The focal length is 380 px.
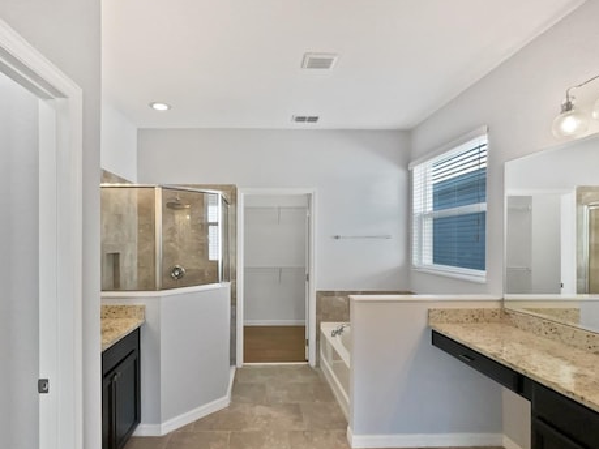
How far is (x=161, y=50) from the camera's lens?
99.0 inches

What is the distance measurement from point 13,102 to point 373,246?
11.8 feet

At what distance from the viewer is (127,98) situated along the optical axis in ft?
10.8

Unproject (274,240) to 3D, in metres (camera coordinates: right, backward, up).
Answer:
(-0.45, -6.66, -0.30)

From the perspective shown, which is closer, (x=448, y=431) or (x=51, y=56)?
(x=51, y=56)

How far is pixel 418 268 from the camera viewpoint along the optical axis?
415cm

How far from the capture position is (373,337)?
2612 mm

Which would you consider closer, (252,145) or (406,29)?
(406,29)

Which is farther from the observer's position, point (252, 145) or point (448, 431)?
point (252, 145)

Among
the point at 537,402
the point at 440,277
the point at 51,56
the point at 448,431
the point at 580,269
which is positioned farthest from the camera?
the point at 440,277

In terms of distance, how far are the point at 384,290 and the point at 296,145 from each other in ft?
6.20

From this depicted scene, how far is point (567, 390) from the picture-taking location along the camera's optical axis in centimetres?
147

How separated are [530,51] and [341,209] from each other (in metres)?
2.22

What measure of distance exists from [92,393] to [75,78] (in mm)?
1247

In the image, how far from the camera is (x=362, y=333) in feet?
8.55

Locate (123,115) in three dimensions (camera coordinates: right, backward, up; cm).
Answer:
(-172, -369, 105)

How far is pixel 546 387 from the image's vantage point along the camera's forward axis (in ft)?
5.25

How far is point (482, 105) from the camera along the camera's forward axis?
10.1 ft

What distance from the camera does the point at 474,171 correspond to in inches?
126

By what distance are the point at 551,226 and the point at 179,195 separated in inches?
103

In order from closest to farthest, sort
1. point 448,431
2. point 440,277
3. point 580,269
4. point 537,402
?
point 537,402 < point 580,269 < point 448,431 < point 440,277

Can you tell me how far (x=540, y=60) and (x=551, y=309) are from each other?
1465 millimetres

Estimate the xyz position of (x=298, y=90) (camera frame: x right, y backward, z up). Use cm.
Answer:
(-2, -323, 108)
